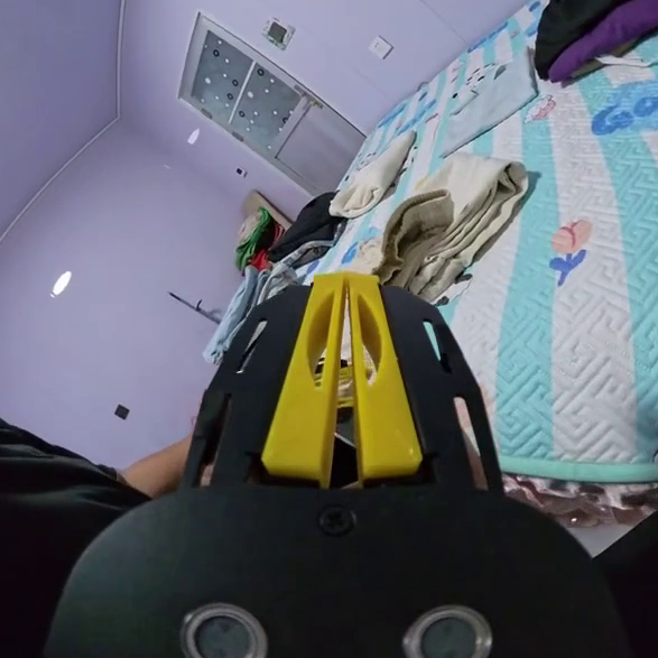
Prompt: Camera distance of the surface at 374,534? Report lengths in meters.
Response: approx. 0.049 meters

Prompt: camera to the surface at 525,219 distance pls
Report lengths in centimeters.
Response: approx. 35.8 centimeters

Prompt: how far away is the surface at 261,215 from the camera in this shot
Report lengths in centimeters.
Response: approx. 280.7 centimeters

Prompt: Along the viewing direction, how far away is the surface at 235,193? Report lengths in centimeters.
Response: approx. 298.8 centimeters

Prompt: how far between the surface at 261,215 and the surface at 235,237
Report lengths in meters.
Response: approx. 0.423 meters

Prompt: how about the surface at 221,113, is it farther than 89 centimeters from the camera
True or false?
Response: true

